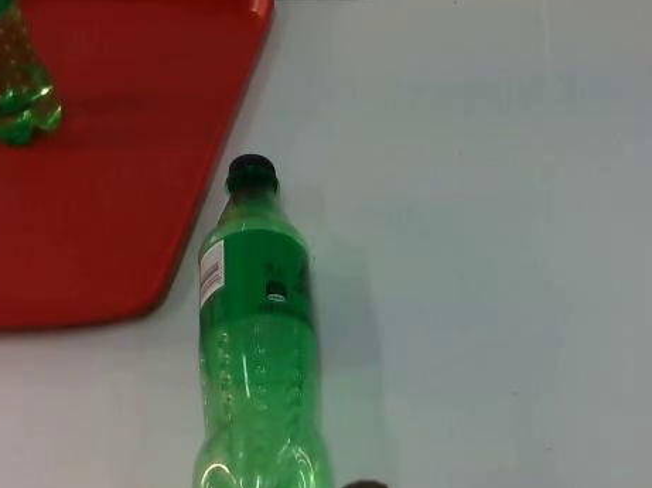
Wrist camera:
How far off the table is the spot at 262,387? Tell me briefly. Its height is 5 cm.
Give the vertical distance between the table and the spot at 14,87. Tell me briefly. Its height is 4 cm.
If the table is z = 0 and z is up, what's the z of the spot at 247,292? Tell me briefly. Its height is 6 cm.
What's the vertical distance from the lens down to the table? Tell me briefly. It's 38 cm up.
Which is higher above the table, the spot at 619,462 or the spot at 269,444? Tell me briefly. It's the spot at 269,444.
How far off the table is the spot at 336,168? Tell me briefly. It's 0 cm up.
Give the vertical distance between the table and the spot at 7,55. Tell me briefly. It's 7 cm up.
